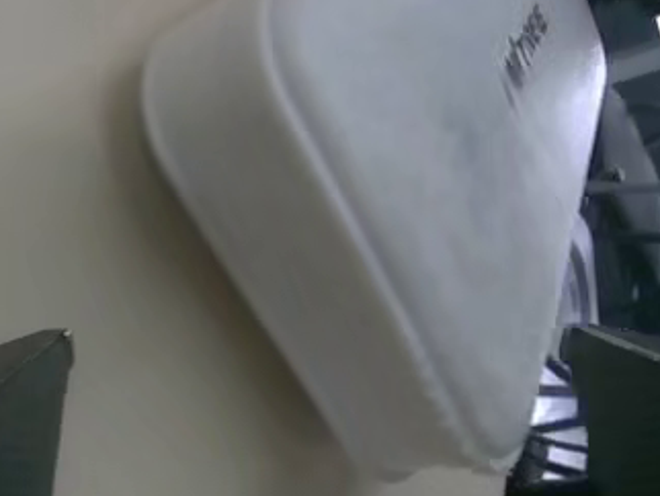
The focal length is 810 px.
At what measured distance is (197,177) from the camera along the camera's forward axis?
11.3 centimetres

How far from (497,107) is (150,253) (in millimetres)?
82

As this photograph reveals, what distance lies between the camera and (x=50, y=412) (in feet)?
0.27

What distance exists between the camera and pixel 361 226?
10.9 centimetres

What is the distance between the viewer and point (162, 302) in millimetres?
114

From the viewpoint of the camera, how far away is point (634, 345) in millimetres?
91

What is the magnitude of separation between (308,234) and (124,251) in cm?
2.6

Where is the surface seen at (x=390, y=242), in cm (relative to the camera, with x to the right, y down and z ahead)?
(0.8, -0.1, 11.1)

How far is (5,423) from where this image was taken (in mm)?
71

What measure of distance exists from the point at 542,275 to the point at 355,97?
65mm

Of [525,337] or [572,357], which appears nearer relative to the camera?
[572,357]

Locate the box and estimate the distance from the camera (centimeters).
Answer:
(392, 173), 11.4 centimeters

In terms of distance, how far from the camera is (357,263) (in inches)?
4.33

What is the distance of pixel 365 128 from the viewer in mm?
111

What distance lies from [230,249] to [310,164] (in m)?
0.02

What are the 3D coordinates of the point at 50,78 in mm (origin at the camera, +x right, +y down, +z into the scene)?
(-38, -23, 108)
